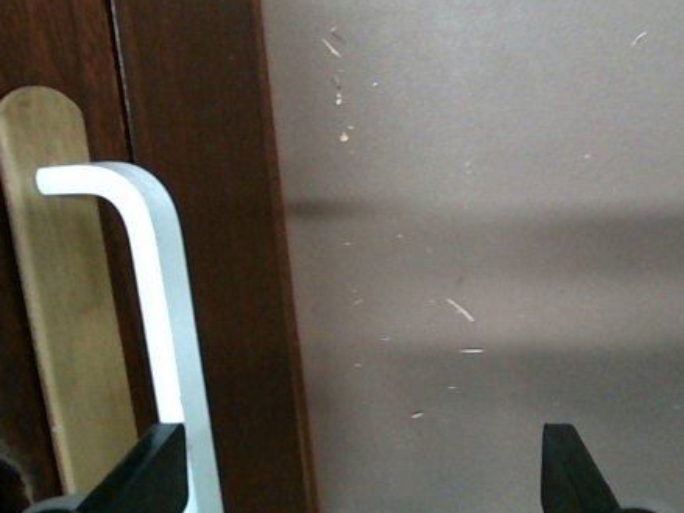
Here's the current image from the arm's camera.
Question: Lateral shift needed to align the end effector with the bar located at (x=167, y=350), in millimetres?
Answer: 51 millimetres left

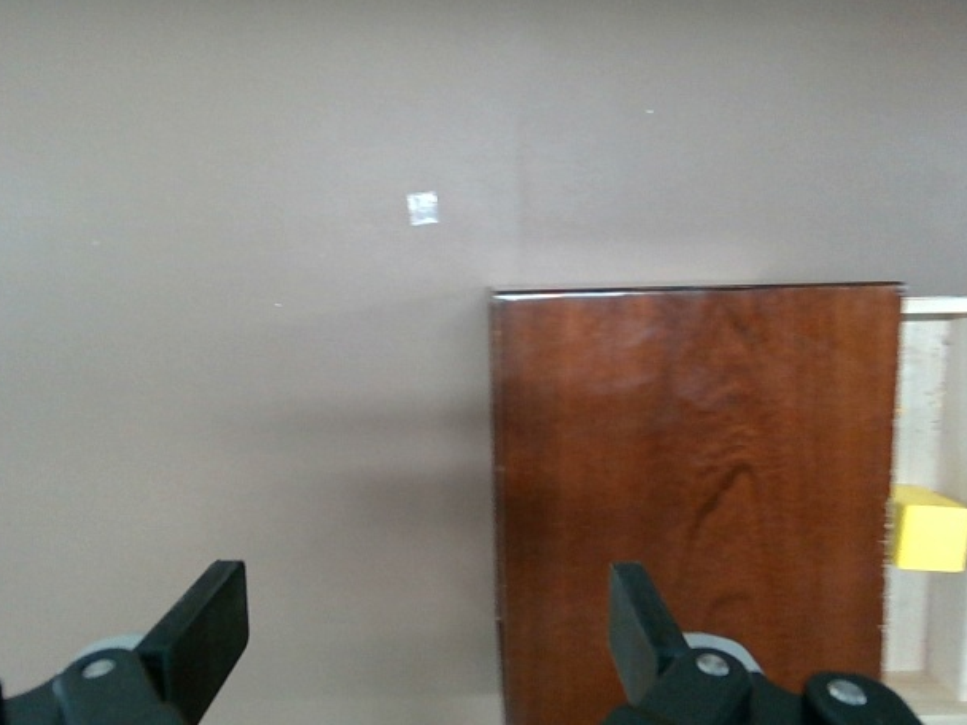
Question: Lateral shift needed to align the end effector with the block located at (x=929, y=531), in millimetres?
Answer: 344 millimetres right

